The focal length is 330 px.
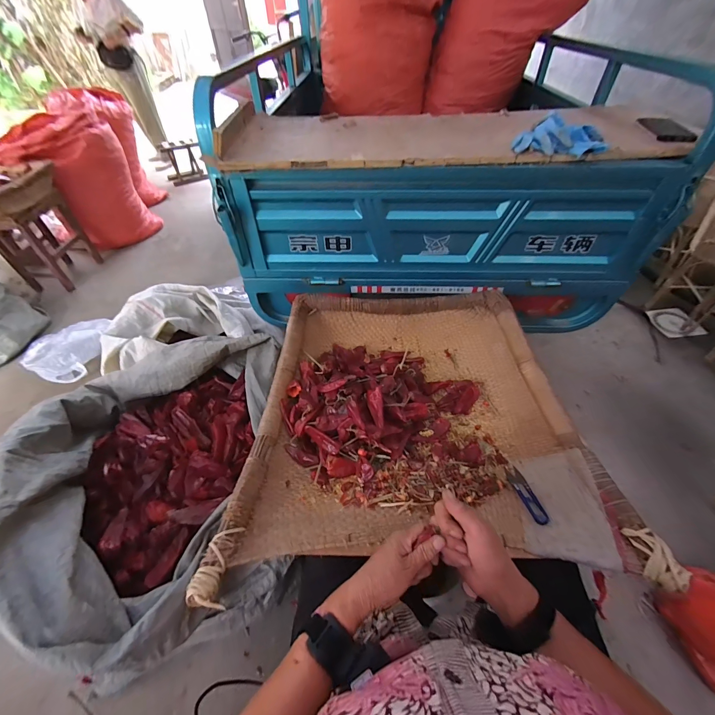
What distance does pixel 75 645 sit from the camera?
14.35 inches

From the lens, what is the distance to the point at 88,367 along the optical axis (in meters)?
1.442

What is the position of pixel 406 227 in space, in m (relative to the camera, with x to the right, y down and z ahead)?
(0.125, -0.333, 0.848)

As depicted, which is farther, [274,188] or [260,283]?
[260,283]

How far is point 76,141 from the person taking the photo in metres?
1.709

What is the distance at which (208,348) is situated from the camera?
725mm

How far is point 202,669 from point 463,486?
0.792 meters

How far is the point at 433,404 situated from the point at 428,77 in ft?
5.186

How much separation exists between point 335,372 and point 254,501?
0.311m

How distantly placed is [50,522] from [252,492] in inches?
11.28

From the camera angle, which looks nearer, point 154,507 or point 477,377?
point 154,507

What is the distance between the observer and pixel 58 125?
68.32 inches

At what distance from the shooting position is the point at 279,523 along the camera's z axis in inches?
21.62

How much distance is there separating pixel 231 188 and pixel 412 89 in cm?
121.1

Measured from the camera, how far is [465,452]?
25.43 inches

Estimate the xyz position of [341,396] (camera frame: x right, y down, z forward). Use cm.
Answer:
(-3.6, 8.5, 71.7)

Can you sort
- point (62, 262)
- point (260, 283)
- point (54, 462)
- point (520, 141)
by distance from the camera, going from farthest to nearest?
point (62, 262) → point (260, 283) → point (520, 141) → point (54, 462)

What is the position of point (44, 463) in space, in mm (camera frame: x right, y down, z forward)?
(-520, 177, 549)

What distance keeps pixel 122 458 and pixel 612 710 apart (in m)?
0.759

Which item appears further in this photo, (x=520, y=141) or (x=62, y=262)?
(x=62, y=262)

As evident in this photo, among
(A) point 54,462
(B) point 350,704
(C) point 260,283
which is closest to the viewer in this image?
(B) point 350,704

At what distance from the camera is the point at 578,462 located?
0.591 m

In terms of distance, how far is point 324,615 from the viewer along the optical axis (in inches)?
14.23
